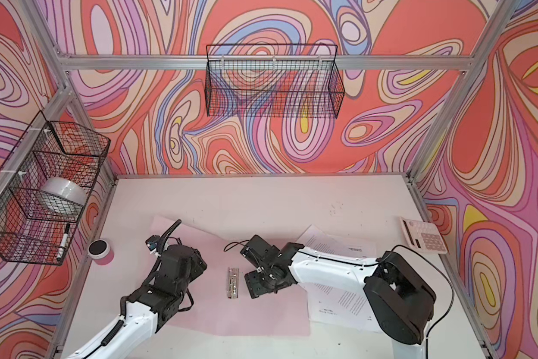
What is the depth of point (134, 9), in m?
0.839
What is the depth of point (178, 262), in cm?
64.3
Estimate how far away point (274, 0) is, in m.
0.834
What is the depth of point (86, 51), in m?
0.909
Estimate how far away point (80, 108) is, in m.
1.012
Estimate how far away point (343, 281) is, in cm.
56.5
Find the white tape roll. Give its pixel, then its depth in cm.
(63, 189), 73.4 cm
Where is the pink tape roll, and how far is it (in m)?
(98, 249), 0.957 m
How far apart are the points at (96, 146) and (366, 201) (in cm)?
92.1
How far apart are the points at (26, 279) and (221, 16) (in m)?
0.856
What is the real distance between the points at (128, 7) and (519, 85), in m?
1.019
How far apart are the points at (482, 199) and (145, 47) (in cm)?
106.5
